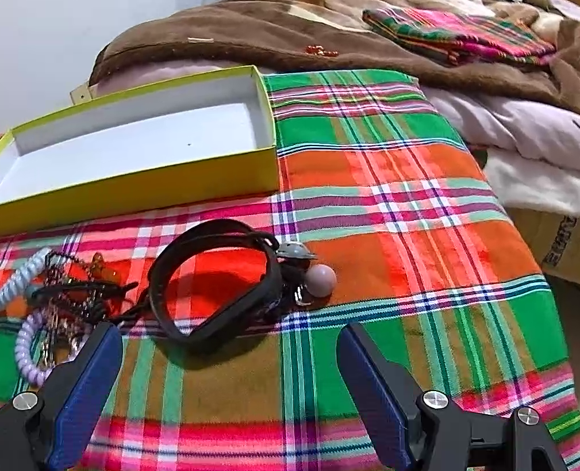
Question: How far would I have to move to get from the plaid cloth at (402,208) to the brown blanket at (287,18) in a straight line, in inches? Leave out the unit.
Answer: 20.8

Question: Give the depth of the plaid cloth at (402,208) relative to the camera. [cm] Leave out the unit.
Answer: 20.7

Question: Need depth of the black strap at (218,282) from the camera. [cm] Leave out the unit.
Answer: 17.8

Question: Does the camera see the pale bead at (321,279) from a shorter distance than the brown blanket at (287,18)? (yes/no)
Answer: Yes

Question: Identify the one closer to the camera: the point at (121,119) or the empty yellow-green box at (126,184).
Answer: empty yellow-green box at (126,184)

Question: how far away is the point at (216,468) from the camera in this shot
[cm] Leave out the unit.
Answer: 11.5

